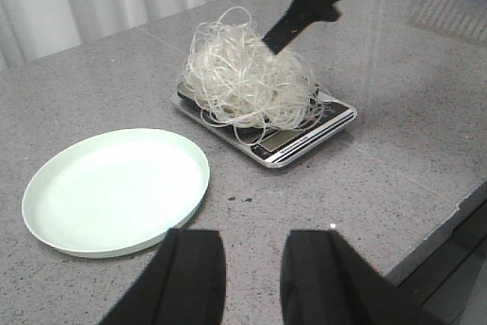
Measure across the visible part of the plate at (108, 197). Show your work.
Real size ≈ 17.8 cm
Opposite edges: (23, 217), (208, 170)
Size in the image = √((208 − 23)² + (217 − 170)²) = 191 px
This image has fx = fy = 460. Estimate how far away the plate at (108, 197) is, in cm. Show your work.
Depth = focal length × real size / size in the image = 460 × 17.8 / 191 = 42.9 cm
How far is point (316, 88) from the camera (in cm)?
56.8
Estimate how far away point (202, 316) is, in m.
0.08
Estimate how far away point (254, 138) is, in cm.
51.2
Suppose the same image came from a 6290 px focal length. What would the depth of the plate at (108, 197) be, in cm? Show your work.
Depth = focal length × real size / size in the image = 6290 × 17.8 / 191 = 586.2 cm
